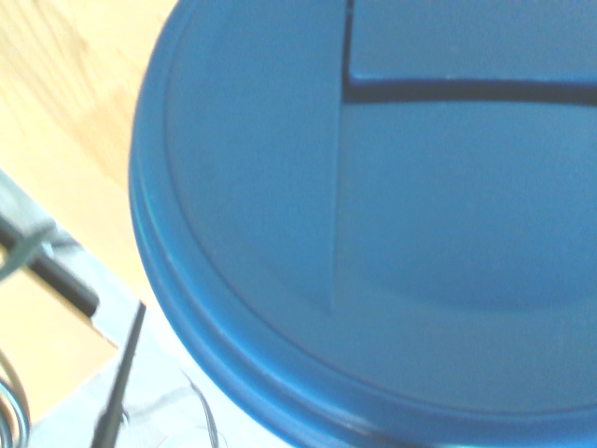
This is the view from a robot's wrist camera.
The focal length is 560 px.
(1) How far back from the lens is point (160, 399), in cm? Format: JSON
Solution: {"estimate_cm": 160.0}
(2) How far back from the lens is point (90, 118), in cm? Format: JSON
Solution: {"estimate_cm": 36.0}
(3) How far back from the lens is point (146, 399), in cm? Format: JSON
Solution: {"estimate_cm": 159.3}
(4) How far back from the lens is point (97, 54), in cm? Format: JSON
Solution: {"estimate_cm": 34.7}
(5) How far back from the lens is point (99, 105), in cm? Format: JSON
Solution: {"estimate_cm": 35.8}
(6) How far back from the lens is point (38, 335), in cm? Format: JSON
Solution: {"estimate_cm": 57.0}
